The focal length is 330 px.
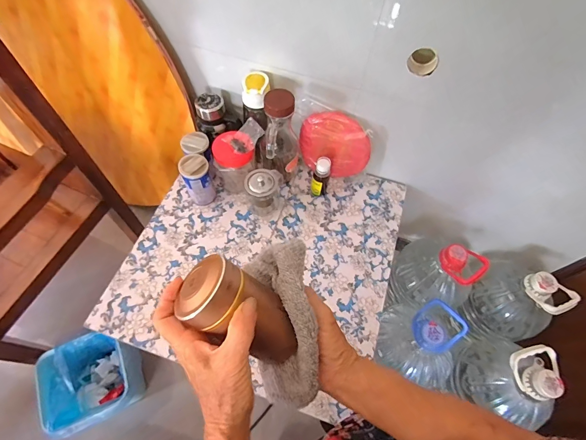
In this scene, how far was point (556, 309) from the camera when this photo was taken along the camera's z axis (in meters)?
0.81

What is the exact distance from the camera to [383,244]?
0.80m

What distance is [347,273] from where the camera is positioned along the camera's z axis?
0.76 metres

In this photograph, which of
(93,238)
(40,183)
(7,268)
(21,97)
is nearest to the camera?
(21,97)

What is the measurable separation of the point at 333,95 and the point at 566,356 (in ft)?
2.88

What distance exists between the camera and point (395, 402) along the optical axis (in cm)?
32.0

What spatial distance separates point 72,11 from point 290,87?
0.49 metres

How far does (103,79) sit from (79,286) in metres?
0.82

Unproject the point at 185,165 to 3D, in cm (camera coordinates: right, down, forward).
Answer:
(-24.0, -12.1, 73.9)

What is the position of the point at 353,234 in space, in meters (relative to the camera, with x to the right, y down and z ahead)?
(0.148, 0.036, 0.812)

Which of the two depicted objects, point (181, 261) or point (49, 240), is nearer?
point (181, 261)

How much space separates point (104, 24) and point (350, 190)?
26.48 inches

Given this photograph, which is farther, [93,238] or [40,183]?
[93,238]

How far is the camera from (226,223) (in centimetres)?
81.5

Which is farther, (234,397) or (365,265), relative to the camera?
(365,265)

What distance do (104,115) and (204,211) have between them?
1.500ft

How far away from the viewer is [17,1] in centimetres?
75.1

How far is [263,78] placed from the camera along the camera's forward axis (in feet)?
2.37

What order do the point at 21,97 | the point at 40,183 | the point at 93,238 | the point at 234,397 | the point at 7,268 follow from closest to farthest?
the point at 234,397, the point at 21,97, the point at 40,183, the point at 7,268, the point at 93,238

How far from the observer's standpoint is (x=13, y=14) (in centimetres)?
78.0

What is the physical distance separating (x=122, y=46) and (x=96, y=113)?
1.029 ft

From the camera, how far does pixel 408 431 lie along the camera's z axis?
1.049ft

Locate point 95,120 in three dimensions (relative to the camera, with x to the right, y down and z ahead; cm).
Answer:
(-61.0, -30.8, 102.6)
